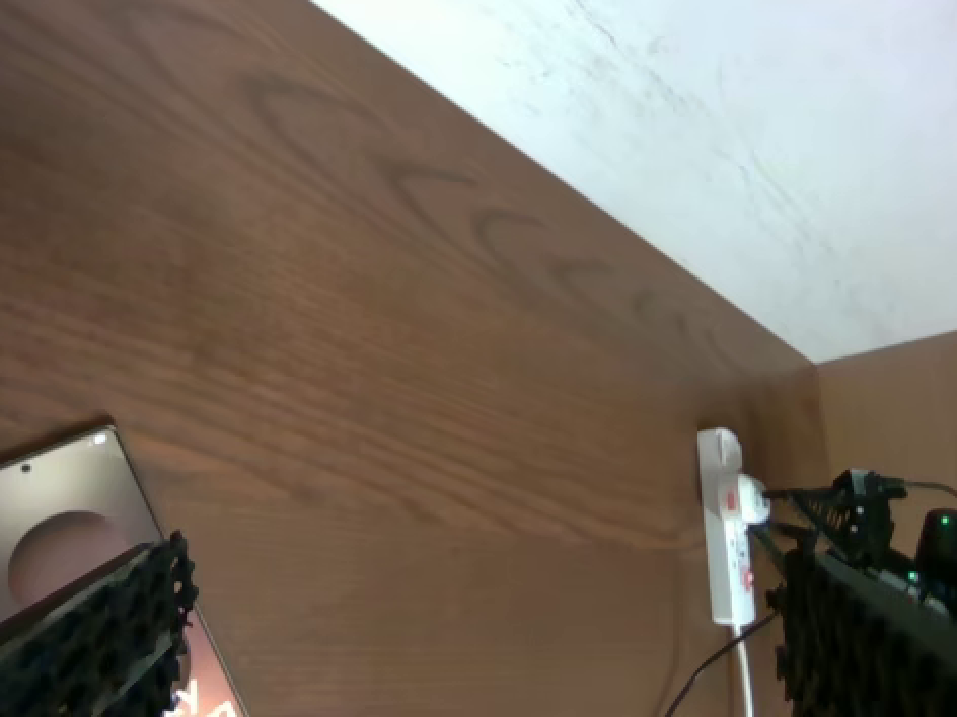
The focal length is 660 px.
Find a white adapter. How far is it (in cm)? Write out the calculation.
Location: (734, 505)
Edge pixels: (729, 429), (745, 625)
Size in the image = sqrt((745 - 729)^2 + (625 - 429)^2) = 197 px
Real size: about 21.0 cm
Depth = focal length * real size / size in the image = 660 * 21.0 / 197 = 70.4 cm
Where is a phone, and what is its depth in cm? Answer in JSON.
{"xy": [29, 523], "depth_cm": 28.4}
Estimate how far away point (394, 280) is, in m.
0.477
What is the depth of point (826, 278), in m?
0.861
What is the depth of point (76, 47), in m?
0.348
